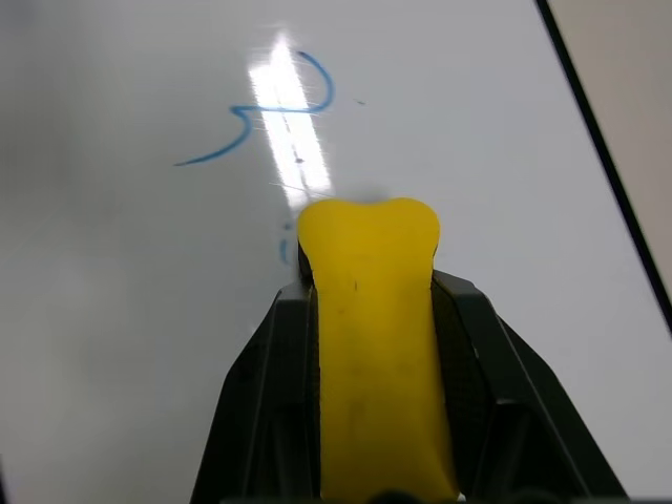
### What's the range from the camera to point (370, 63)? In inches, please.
5.3in.

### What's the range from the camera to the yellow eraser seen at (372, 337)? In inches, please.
3.3in.

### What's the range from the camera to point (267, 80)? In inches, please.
5.1in.

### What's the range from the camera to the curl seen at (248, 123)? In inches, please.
5.0in.

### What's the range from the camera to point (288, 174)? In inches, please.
5.0in.

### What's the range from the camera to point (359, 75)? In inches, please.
5.3in.

